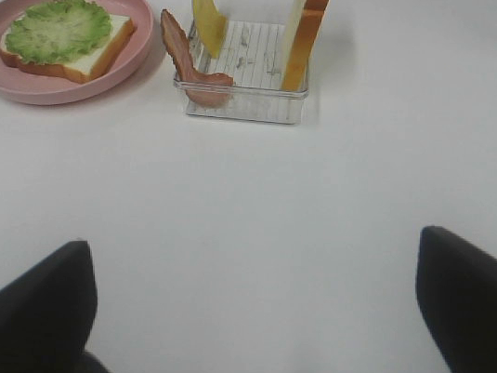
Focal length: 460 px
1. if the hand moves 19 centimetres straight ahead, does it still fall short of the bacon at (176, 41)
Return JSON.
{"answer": true}
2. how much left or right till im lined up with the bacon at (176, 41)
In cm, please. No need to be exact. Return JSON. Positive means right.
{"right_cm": -6}
